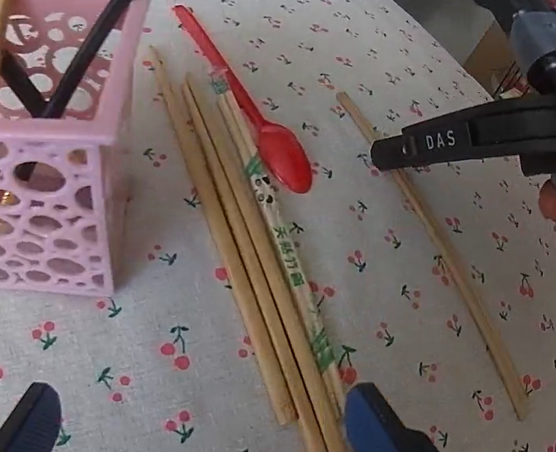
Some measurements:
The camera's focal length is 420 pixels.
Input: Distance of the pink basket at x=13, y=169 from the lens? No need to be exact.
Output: 9 centimetres
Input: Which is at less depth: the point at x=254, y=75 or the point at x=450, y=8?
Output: The point at x=254, y=75
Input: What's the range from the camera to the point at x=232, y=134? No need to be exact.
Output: 23 centimetres
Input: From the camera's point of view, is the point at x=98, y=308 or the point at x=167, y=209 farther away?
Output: The point at x=167, y=209
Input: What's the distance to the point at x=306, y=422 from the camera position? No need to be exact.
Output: 16 centimetres
